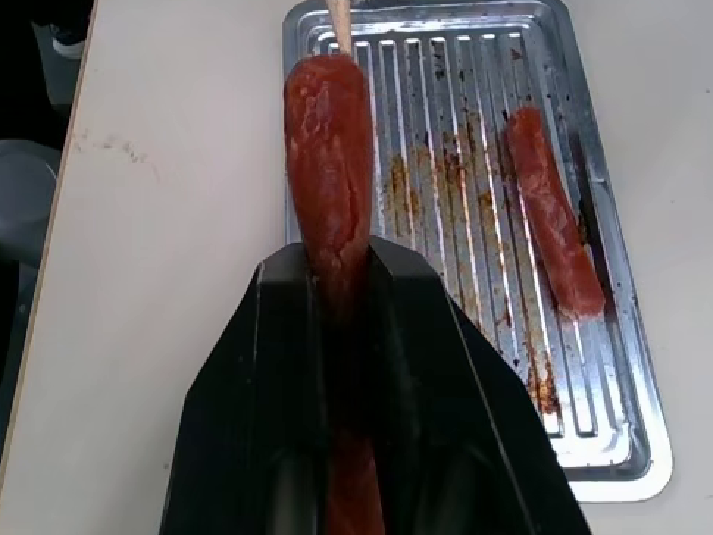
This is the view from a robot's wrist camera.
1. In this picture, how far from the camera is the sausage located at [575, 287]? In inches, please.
9.4 inches
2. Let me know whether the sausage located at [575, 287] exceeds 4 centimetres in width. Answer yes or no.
No
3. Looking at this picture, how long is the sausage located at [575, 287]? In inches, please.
3.6 inches
